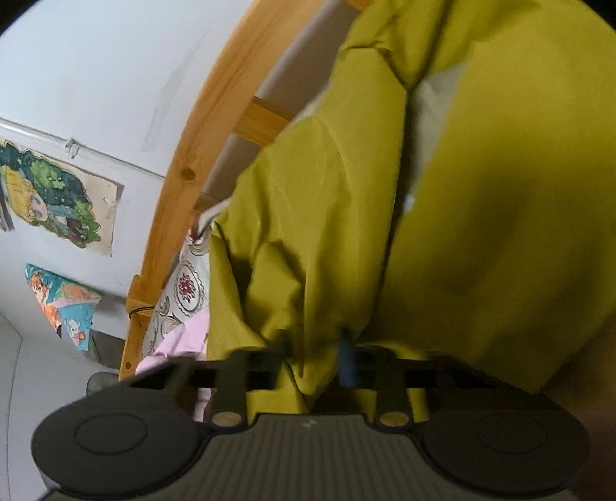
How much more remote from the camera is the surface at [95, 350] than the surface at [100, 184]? 891 millimeters farther.
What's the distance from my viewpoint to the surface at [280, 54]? The depth is 210 millimeters.
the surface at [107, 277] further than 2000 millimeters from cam no
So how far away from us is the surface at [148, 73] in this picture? Estimated at 255 millimeters.
